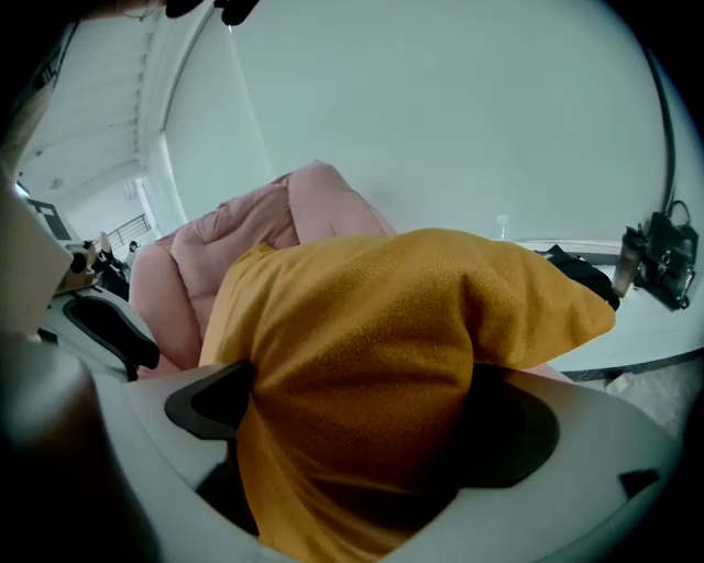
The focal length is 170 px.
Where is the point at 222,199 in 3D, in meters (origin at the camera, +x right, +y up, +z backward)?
(-0.851, 0.545, -0.872)

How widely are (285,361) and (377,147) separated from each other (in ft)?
1.93

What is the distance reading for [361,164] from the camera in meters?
0.48

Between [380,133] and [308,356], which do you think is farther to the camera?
[380,133]

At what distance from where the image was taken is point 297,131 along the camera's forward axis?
47.9 centimetres

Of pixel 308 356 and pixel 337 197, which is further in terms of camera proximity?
pixel 337 197

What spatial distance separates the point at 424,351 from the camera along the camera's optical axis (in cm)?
7.5

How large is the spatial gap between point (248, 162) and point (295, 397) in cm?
101.2

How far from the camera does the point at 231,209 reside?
34.4 centimetres

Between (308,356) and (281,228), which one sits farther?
(281,228)

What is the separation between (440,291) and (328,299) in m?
0.06

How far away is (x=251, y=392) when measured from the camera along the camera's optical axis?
0.09 metres

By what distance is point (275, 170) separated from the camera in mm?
619

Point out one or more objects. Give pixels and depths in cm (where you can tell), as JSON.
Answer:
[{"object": "pillow", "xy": [363, 330]}, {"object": "armchair", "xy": [320, 208], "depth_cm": 32.5}]

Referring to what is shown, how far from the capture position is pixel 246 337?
103mm

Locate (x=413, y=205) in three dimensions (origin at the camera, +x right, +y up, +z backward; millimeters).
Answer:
(200, 250, -494)

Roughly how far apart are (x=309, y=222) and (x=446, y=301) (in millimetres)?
334

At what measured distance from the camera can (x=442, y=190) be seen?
429 mm
